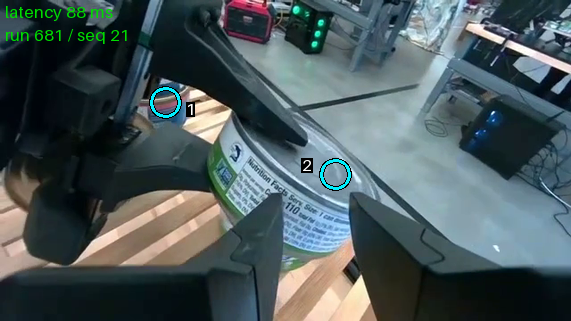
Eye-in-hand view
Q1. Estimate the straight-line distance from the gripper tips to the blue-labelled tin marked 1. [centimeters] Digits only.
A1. 20.1

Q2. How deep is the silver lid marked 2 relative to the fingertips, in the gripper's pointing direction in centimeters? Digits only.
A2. 2.8

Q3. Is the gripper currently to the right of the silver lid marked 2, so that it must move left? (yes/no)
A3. No

